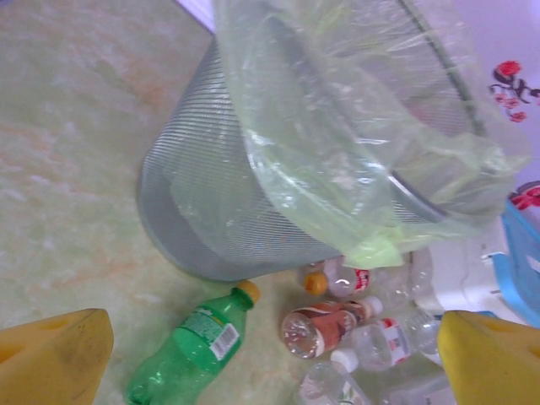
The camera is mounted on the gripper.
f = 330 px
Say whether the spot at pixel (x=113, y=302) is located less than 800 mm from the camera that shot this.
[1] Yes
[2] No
1
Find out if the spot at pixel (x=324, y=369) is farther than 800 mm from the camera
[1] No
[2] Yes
1
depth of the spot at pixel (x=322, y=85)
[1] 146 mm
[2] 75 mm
1
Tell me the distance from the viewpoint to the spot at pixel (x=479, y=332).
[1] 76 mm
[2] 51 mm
1
